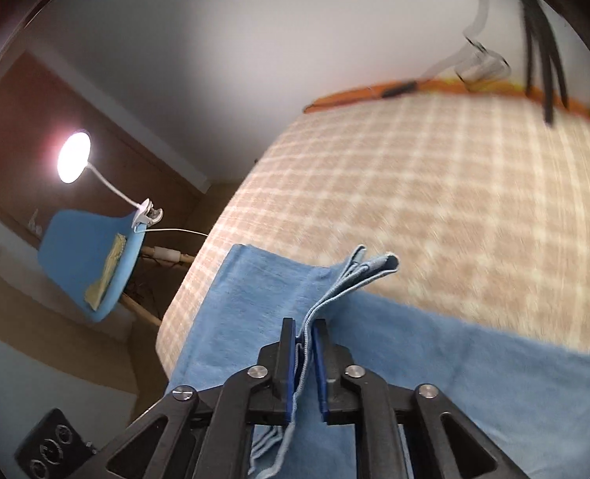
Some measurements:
* **lens-to-point at (342, 173) distance:** 295mm
* **lens-to-point at (281, 235) distance:** 302mm
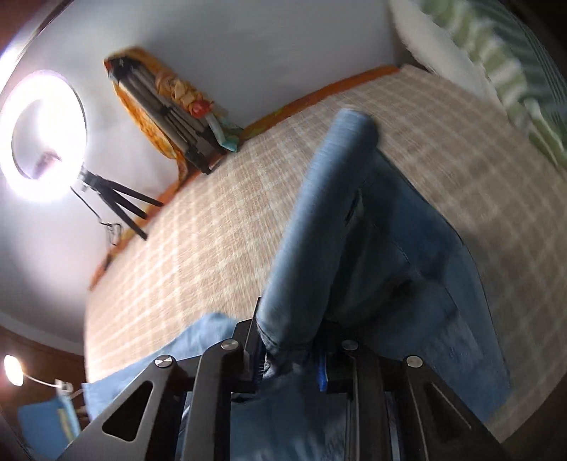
* **lens-to-point at (190, 319) distance:** 250mm
* **lens-to-point at (388, 287) distance:** 135mm
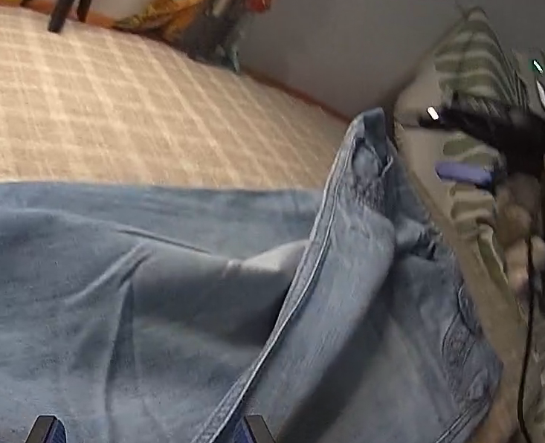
* **lens-to-point at (152, 391) distance:** 172mm
* **lens-to-point at (279, 6) distance:** 691mm
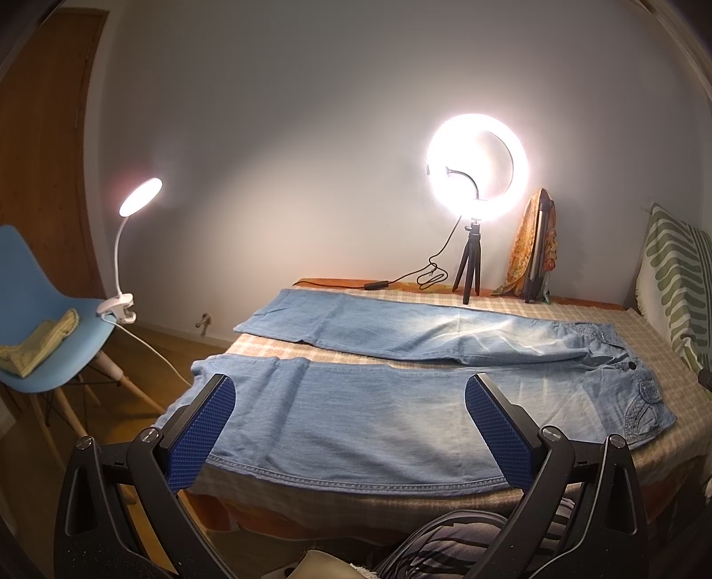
* **lens-to-point at (465, 231) distance:** 674mm
* **lens-to-point at (158, 181) distance:** 386mm
